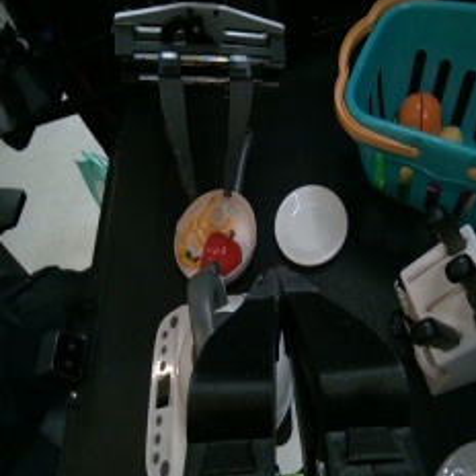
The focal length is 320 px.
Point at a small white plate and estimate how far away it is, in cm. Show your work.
Position in the image: (310, 222)
Edges: (275, 225), (347, 225)
Size in pixels = 347 - 275 = 72 px
Real size ≈ 10.0 cm
Distance from the camera = focal length × real size / size in pixels = 320 × 10.0 / 72 = 44.4 cm
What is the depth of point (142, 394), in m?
0.410
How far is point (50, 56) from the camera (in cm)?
76.4
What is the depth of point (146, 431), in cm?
39.0
